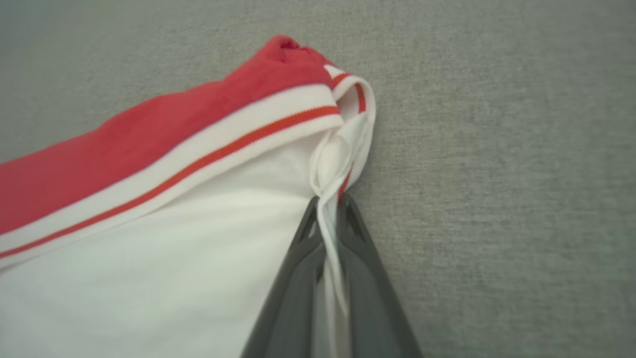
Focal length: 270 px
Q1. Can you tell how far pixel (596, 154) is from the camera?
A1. ~3.4 inches

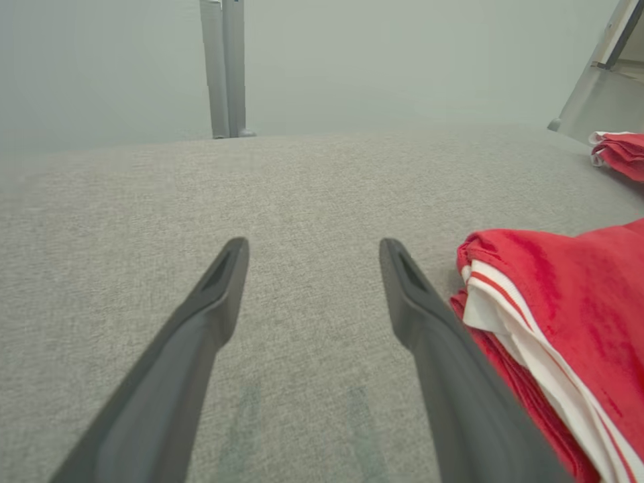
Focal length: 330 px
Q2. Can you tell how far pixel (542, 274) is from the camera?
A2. ~7.4 inches

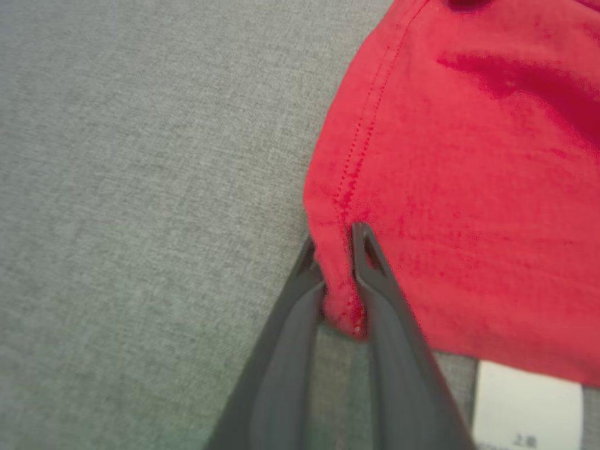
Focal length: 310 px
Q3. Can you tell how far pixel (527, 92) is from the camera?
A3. ~4.7 inches

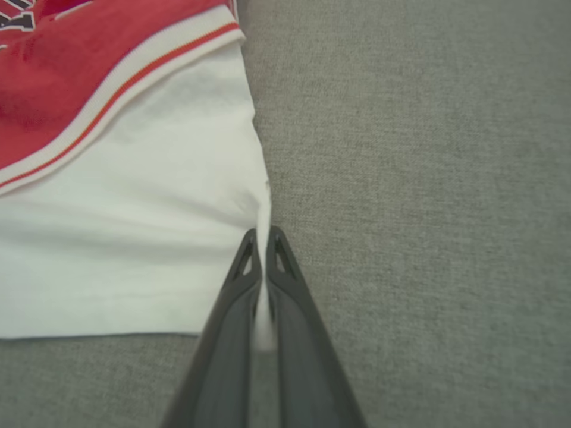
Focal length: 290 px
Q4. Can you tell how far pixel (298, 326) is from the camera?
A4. ~2.7 inches

